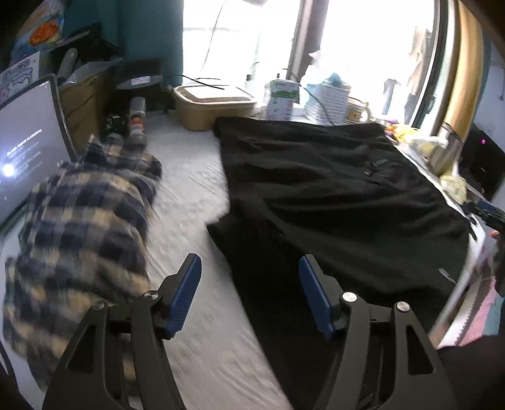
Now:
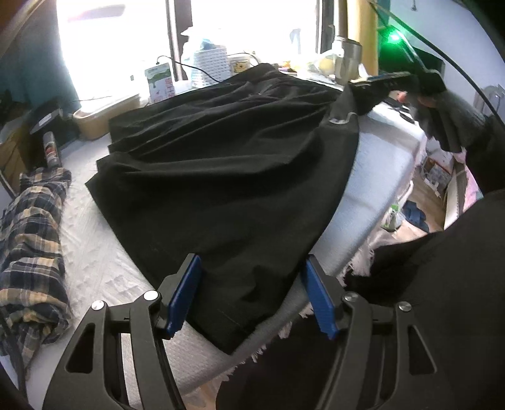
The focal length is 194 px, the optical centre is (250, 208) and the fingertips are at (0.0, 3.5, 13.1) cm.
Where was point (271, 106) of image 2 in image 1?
[397, 203]
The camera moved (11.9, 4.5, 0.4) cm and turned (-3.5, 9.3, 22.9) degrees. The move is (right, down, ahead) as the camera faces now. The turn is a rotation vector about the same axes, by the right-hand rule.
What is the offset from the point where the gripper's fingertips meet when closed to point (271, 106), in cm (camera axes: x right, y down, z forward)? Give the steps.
Match in image 1: (397, 203)
Lens distortion: too large to triangulate
Depth by eye ≈ 23.7 cm
Right of the camera ≈ 2.8 cm
Down from the camera ≈ -13.9 cm
From the fingertips = (right, down, depth) − fingertips = (2.8, -13.9, 23.7) − (0.0, 3.5, 13.1) = (2.8, -17.4, 10.6) cm
Between the fingers? no
